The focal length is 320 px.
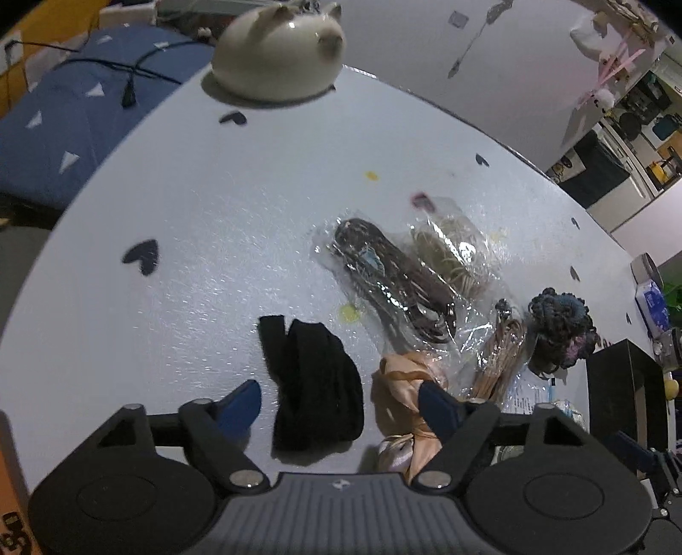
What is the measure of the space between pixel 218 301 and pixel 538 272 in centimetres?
36.9

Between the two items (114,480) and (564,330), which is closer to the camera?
(114,480)

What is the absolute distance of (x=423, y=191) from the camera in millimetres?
322

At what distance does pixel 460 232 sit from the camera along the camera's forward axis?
267 mm

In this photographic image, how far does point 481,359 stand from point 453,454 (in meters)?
0.18

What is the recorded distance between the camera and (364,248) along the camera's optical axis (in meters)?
0.24

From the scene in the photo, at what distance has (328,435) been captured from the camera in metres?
0.17

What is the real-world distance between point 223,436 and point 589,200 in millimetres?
1762

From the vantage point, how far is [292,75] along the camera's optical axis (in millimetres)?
272

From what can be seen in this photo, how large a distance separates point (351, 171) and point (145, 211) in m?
0.20

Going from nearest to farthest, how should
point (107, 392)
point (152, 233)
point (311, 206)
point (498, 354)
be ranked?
point (107, 392)
point (152, 233)
point (498, 354)
point (311, 206)

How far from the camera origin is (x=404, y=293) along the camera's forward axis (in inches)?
8.95

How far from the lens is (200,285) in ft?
0.66

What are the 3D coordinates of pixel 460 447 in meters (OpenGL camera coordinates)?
(0.031, -0.035, -0.072)

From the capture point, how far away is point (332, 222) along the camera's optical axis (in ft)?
0.85

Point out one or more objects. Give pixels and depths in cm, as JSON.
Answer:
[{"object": "tabletop", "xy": [204, 222], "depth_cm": 22.0}]

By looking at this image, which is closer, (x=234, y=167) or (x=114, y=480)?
(x=114, y=480)

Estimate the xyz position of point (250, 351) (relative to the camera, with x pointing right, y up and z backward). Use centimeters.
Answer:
(-5.7, -2.5, -19.6)
